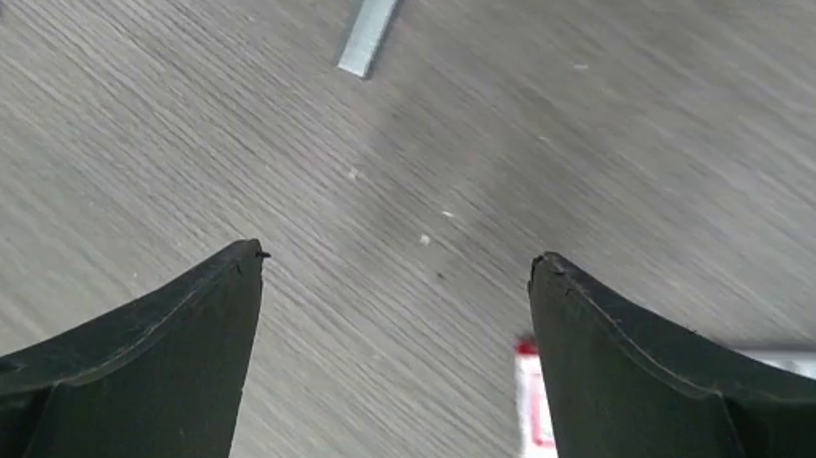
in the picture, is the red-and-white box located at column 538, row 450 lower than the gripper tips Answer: Yes.
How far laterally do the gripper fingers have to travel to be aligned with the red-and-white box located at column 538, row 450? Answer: 0.049 m right.
